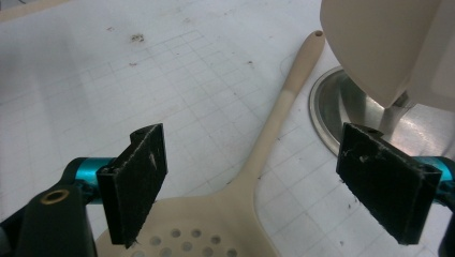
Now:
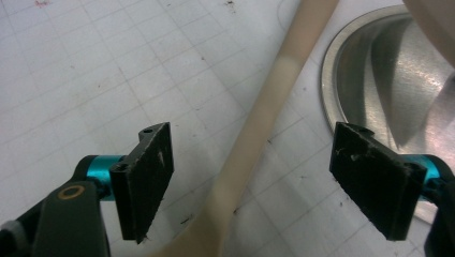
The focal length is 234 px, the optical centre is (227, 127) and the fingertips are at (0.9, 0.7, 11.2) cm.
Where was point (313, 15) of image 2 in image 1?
[301, 67]
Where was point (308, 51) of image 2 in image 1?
[300, 87]
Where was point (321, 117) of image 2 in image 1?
[310, 125]
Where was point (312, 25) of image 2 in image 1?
[301, 72]
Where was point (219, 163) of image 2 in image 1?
[247, 152]
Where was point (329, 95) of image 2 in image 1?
[315, 113]
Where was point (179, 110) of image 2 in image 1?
[222, 122]
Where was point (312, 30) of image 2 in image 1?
[301, 75]
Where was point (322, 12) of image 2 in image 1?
[306, 65]
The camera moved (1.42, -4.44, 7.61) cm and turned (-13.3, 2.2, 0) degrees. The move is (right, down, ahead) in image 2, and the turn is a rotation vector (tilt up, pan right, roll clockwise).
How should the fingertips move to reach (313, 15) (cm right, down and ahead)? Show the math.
Same point in image 1: (301, 67)
Lens distortion: small, but the shift is too small to rely on once the turn is undone
Depth ≈ 13.6 cm
Right of the camera = (x - centre x) × depth / focal length = (313 - 227) × 13.6 / 234 = 5.0 cm
Down from the camera = (y - centre y) × depth / focal length = (15 - 127) × 13.6 / 234 = -6.5 cm
Offset = (right, down, depth) - fingertips = (5.0, -6.5, 13.6) - (0.9, 0.7, 11.2) = (4.1, -7.2, 2.4) cm
Between the fingers? no
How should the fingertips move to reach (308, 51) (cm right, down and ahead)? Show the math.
Same point in image 1: (300, 87)
Lens distortion: small
Corrected for the turn = (300, 87) rotated by (13.3, -2.2, 0) degrees = (295, 29)
Shift in y = 29 - 51 = -22 px
Pixels from centre = 29 - 127 = -98 px
Depth = (focal length × move down - pixels from centre × move ahead) / shift = (234 × (-4.44) - (-98) × 7.61) / (-22) = (-1038.96 - (-745.78)) / (-22) = -293.18 / (-22) = 13.3 cm
Right of the camera = (x - centre x) × depth / focal length = (308 - 227) × 13.3 / 234 = 4.6 cm
Down from the camera = (y - centre y) × depth / focal length = (51 - 127) × 13.3 / 234 = -4.3 cm
Offset = (right, down, depth) - fingertips = (4.6, -4.3, 13.3) - (0.9, 0.7, 11.2) = (3.7, -5.0, 2.1) cm
Between the fingers? no
